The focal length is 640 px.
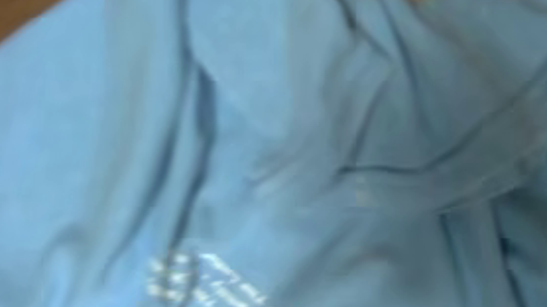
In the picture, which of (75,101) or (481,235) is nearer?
(481,235)

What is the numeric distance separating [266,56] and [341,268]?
3.54 inches

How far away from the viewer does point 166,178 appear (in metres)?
0.267

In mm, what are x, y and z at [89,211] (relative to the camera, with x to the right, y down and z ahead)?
(-77, 25, 282)

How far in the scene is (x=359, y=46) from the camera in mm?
238

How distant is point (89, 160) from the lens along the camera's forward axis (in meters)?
0.280

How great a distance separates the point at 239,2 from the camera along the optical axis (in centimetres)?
24.7

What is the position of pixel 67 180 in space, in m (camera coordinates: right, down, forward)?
(-0.086, 0.012, 0.284)

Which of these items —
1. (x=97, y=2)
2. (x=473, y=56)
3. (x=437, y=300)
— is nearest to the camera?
(x=473, y=56)

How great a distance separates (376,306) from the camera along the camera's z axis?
256 millimetres

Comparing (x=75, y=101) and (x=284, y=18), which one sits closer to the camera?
(x=284, y=18)

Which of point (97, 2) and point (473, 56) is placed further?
point (97, 2)

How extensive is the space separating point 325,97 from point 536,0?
0.085m

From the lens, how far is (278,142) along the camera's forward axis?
25.5 cm

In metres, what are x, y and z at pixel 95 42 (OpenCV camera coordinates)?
(-0.071, -0.045, 0.271)

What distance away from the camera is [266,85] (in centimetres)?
24.9

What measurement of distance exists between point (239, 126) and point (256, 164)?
1.6 cm

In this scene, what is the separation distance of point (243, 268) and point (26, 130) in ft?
0.361

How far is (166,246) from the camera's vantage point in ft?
0.900

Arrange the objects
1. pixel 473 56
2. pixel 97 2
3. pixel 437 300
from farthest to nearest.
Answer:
pixel 97 2
pixel 437 300
pixel 473 56

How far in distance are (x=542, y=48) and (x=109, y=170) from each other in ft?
0.586

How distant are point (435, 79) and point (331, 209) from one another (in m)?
0.066

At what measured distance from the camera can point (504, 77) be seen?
0.226m
